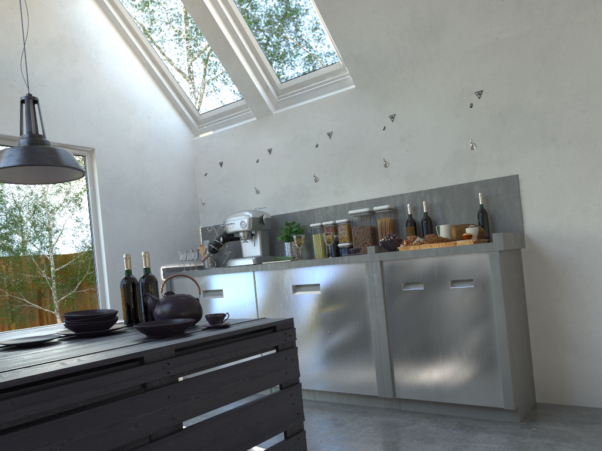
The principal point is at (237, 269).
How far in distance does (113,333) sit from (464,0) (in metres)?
2.98

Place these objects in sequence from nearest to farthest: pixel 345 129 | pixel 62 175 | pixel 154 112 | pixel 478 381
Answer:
pixel 62 175
pixel 478 381
pixel 345 129
pixel 154 112

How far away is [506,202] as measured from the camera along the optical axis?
11.0ft

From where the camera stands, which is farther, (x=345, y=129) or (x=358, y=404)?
(x=345, y=129)

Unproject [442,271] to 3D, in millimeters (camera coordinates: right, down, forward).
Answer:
(1243, 14, 3120)

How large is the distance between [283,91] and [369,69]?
85 cm

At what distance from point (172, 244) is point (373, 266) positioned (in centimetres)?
210

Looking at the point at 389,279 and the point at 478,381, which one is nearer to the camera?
the point at 478,381

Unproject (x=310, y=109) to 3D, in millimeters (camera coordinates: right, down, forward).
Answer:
(617, -1328, 4268)

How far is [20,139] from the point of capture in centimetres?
226

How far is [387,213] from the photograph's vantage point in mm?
3753

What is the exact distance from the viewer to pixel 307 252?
14.3ft

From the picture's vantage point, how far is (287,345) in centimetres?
213

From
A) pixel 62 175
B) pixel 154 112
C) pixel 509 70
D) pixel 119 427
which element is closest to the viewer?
pixel 119 427

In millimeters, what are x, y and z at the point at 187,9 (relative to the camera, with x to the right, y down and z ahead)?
(-366, -2036, 4019)

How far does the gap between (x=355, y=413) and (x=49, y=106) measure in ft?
10.4

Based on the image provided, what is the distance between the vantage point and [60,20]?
410 cm

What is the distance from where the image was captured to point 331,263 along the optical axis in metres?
3.57

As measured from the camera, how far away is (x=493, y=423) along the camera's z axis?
299 centimetres

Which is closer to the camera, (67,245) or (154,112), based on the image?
(67,245)

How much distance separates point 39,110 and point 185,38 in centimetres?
253

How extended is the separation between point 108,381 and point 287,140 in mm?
3400

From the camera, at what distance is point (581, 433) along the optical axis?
8.90ft
